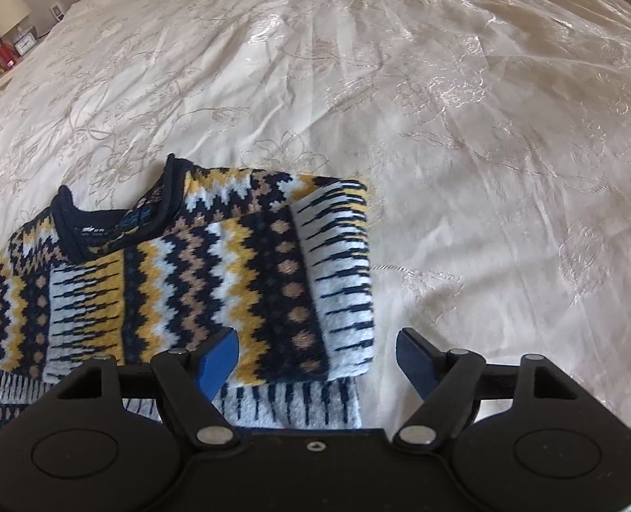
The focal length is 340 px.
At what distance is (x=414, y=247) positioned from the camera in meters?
0.228

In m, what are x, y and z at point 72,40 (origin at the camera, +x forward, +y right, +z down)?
(0.584, -0.629, -0.554)

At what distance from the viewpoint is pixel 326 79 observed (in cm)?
31.4

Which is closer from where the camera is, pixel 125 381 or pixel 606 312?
pixel 125 381

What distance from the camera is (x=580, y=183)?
0.200m

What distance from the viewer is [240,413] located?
188 mm

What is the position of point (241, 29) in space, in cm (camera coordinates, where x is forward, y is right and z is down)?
(39.4, -10.3, -31.5)

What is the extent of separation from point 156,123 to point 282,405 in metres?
0.313

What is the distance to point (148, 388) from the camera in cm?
8.0

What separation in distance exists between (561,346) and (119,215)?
37.2cm

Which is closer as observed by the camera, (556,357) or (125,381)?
(125,381)

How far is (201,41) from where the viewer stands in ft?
1.379

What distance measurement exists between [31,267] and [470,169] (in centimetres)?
42.7

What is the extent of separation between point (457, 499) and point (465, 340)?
0.170 metres

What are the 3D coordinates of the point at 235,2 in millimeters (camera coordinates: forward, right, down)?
(482, -145, -457)

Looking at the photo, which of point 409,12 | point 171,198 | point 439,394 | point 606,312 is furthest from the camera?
point 409,12

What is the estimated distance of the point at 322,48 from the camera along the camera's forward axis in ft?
1.137

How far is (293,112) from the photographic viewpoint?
0.299m

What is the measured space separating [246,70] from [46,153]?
30.7 cm

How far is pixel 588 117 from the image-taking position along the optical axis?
20.6 centimetres

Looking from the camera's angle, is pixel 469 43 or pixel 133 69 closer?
pixel 469 43

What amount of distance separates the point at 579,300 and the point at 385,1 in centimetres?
47.9

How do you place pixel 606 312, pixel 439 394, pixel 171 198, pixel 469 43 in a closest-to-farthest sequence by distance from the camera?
pixel 439 394 < pixel 606 312 < pixel 171 198 < pixel 469 43
